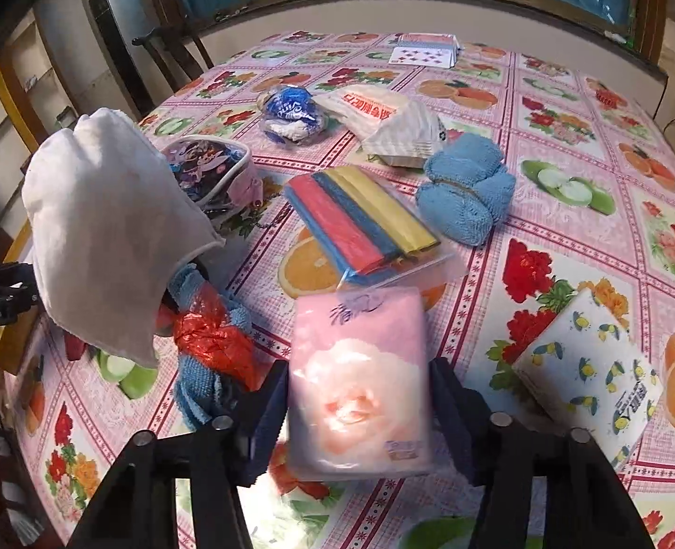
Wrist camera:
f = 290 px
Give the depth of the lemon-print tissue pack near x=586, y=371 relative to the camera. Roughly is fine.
8 centimeters

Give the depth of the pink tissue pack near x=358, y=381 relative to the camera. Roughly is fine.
10 centimeters

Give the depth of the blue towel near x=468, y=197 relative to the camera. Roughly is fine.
13 centimeters

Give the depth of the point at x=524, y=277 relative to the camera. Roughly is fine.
14 centimeters

